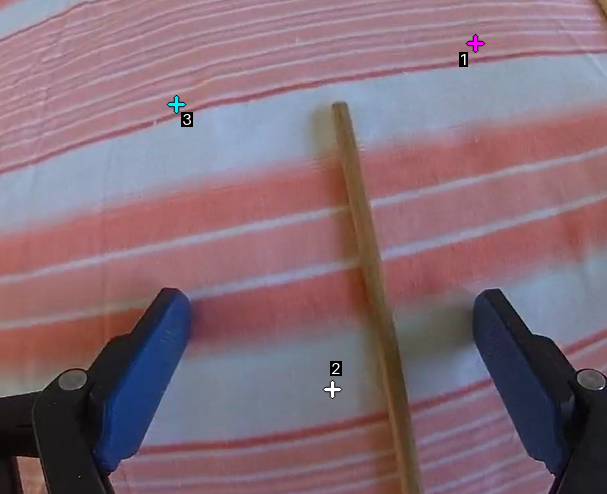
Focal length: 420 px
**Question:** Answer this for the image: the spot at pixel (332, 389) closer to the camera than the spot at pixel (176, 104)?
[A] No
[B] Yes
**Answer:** [B] Yes

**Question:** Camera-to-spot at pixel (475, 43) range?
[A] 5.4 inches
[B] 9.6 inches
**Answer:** [A] 5.4 inches

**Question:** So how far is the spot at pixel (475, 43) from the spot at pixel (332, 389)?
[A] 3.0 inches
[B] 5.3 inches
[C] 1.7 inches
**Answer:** [B] 5.3 inches

